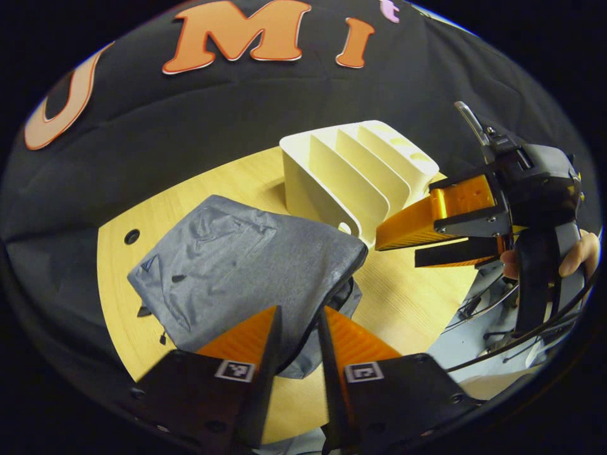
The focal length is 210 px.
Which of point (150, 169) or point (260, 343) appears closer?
point (260, 343)

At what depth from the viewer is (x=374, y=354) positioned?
0.08 meters

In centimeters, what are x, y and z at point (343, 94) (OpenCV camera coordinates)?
(16.2, -59.2, 61.8)

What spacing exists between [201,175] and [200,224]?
11.00 inches

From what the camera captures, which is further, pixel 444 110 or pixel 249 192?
pixel 444 110

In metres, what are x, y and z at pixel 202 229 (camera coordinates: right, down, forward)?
(-0.219, 0.003, 0.400)

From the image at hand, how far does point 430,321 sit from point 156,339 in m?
0.57

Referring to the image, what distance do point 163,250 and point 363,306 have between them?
0.43m

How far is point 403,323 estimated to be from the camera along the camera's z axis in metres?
0.33

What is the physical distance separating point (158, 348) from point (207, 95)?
673mm

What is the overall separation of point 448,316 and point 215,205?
0.62m

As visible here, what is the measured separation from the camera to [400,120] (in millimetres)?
954

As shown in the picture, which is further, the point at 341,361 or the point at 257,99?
the point at 257,99

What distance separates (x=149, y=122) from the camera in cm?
32.2

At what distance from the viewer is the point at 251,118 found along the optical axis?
0.52m

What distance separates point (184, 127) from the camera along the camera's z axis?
41.0 centimetres

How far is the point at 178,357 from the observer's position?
5.9 centimetres

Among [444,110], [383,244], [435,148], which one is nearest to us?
[383,244]

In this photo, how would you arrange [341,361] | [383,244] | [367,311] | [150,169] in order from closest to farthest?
[341,361], [383,244], [367,311], [150,169]

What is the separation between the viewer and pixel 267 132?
602 mm

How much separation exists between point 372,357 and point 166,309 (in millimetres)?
354

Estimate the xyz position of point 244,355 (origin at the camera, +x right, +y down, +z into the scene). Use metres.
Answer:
(-0.028, 0.071, 0.077)

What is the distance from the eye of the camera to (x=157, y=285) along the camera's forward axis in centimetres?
30.1
